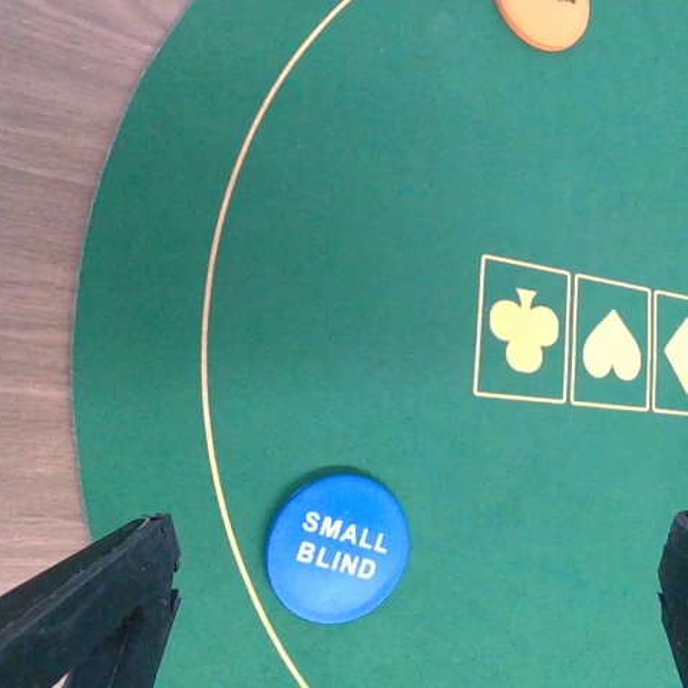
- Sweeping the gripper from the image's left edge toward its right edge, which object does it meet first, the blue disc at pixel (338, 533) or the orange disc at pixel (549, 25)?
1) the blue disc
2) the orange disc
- 1)
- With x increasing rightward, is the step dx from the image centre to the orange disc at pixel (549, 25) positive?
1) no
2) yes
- 2)
